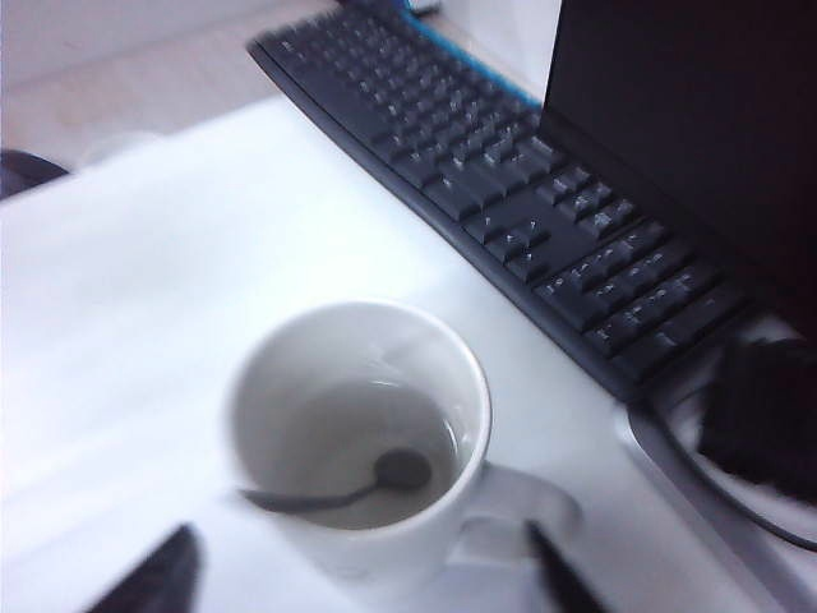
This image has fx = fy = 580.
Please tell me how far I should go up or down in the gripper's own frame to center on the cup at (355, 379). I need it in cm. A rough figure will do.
down: 6 cm
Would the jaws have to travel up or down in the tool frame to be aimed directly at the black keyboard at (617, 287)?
down
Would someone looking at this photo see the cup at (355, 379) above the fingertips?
yes
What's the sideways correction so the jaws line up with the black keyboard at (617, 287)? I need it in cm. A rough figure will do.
right: 12 cm
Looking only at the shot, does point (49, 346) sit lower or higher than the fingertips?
higher
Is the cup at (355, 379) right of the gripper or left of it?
left
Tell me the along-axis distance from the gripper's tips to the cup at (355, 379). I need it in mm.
112 mm
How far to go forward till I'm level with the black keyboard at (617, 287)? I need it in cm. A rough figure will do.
22 cm
